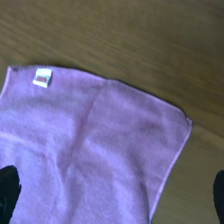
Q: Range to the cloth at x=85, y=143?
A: In this image, the depth of the cloth at x=85, y=143 is roughly 29.7 cm.
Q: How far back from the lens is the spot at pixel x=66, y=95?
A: From the lens, the spot at pixel x=66, y=95 is about 30.4 cm away.
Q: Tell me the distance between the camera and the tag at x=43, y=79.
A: The z-distance from the camera to the tag at x=43, y=79 is 30.4 cm.
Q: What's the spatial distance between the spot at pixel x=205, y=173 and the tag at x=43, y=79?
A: distance from the spot at pixel x=205, y=173 to the tag at x=43, y=79 is roughly 27.8 cm
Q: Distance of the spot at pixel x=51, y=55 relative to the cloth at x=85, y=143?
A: In the real scene, the cloth at x=85, y=143 and the spot at pixel x=51, y=55 are separated by 14.6 cm, point to point.
